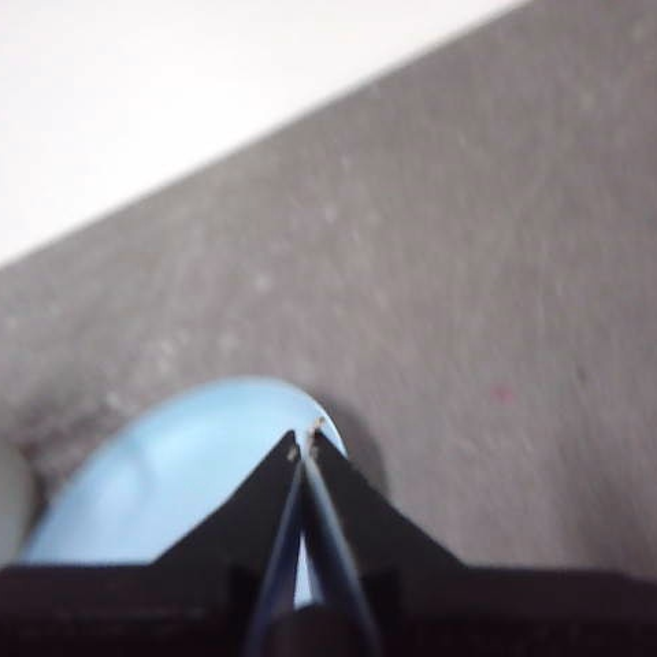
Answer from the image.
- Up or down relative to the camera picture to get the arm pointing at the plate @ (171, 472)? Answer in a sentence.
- In the wrist camera frame, the gripper points at the plate @ (171, 472) by going down.
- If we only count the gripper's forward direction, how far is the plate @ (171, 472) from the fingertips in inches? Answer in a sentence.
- For the fingertips to be even with the plate @ (171, 472), the arm must advance 7.9 inches.
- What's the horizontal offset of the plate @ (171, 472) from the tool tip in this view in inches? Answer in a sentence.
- Relative to the jaws, the side-to-side position of the plate @ (171, 472) is 3.1 inches to the left.
